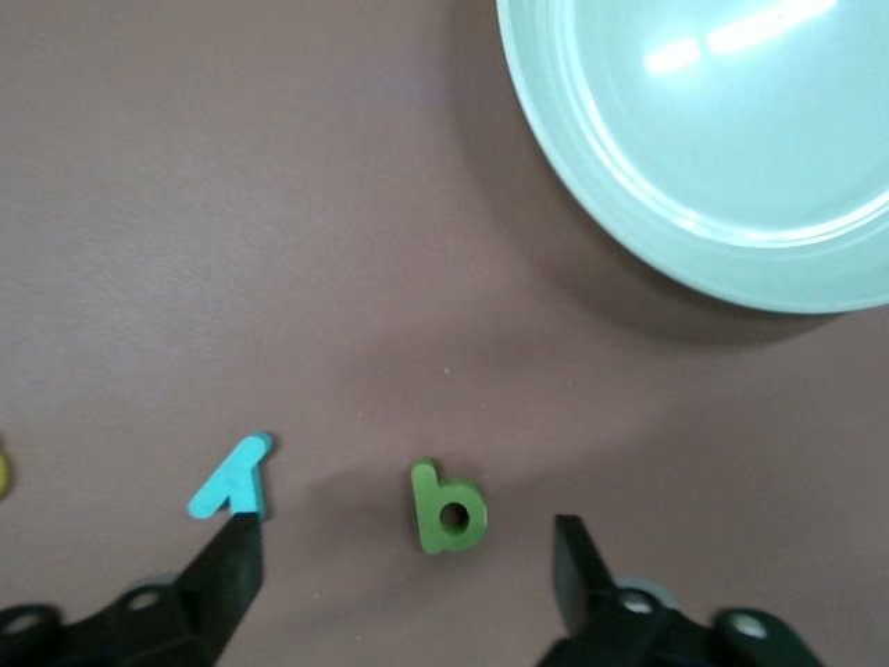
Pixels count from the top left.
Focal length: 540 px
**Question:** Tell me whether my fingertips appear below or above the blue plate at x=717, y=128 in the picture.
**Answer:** Below.

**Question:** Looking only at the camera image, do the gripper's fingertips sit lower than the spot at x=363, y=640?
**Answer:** No.

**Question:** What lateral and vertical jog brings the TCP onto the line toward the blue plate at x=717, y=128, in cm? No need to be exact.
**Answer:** 10 centimetres right and 13 centimetres up.

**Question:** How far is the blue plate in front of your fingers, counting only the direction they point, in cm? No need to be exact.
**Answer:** 3 centimetres.

